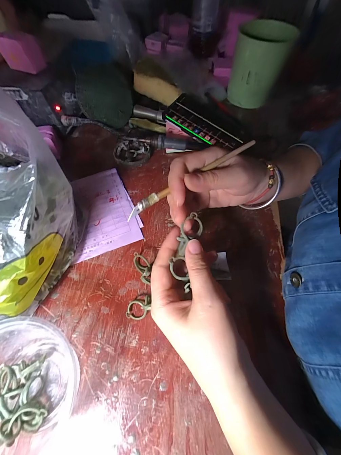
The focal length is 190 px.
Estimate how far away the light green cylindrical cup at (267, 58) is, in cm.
42.1
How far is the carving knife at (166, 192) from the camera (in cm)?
20.1
